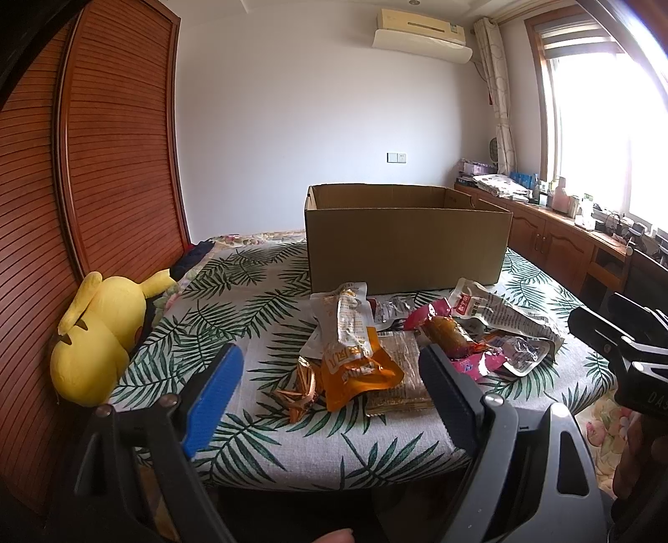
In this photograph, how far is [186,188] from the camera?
6.430 feet

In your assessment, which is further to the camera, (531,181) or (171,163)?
(531,181)

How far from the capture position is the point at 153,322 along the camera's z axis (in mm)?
614

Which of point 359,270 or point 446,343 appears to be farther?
point 359,270

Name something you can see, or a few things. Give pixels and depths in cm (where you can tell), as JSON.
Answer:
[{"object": "yellow plush toy", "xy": [99, 334]}, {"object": "bed", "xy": [234, 317], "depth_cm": 31.2}, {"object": "small silvery packet", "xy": [392, 307], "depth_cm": 29.6}, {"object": "wooden wardrobe", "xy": [112, 166]}, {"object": "flat brown pack", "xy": [411, 388], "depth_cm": 18.7}, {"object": "orange pouch", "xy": [355, 363], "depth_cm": 20.3}]

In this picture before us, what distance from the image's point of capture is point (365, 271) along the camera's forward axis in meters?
0.335

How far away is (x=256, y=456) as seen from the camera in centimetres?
14.7

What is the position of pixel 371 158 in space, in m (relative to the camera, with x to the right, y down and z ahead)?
(0.337, -1.014, 1.997)

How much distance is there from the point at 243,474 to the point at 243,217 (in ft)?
7.354

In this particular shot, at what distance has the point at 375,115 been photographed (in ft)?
5.990

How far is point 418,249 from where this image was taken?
32.4 centimetres

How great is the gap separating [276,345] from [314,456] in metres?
0.139

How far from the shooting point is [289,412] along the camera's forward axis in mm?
187

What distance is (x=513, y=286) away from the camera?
14.21 inches

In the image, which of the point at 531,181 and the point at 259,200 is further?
the point at 259,200

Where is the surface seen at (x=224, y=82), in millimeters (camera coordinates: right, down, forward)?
(-910, -1657, 1561)

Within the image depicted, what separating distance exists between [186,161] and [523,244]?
2.725 meters

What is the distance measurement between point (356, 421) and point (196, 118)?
2.433m
